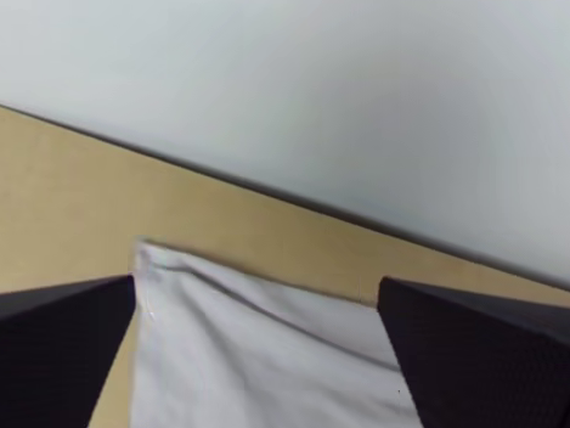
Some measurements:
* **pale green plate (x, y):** Not in the image
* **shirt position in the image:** <248, 394>
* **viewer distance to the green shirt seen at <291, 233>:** Not in frame
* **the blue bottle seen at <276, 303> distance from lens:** No blue bottle visible
